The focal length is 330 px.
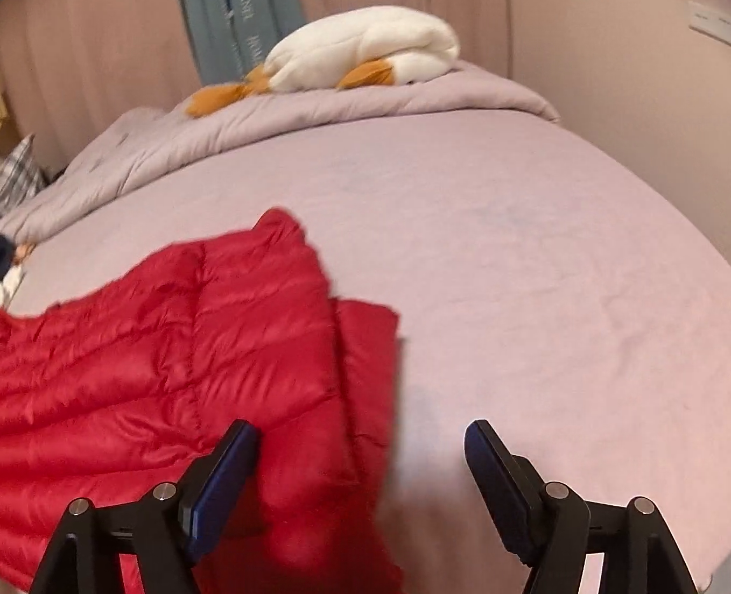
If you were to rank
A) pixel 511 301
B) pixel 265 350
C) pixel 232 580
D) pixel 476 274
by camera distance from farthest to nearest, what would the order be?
pixel 476 274 > pixel 511 301 > pixel 265 350 > pixel 232 580

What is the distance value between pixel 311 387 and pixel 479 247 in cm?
22.1

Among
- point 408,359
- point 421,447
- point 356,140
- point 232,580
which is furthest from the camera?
point 356,140

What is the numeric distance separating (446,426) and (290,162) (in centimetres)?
46.0

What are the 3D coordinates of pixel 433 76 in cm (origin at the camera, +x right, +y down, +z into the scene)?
(15.5, -52.5, 64.7)

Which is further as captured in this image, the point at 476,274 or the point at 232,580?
the point at 476,274

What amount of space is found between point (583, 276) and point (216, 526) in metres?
0.303

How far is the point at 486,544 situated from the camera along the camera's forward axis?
12.3 cm

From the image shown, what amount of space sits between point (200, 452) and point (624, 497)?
0.729ft

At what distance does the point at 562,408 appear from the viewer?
0.169 m

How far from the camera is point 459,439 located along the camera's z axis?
0.550 ft

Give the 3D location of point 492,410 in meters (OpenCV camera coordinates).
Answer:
(0.075, 0.065, 0.177)

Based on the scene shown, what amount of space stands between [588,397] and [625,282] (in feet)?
0.456

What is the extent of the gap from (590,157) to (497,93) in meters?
0.286

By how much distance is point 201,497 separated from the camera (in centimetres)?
6.4

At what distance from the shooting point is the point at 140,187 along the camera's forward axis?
1.980ft

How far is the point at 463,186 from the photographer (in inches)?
14.50

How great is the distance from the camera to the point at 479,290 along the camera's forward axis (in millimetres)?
247

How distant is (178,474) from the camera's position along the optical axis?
10.1cm

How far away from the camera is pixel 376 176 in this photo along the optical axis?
40.9cm

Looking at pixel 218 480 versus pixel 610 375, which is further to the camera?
pixel 610 375

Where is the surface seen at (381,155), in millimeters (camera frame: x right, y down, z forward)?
(24, -210, 460)

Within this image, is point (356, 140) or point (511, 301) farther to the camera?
point (356, 140)
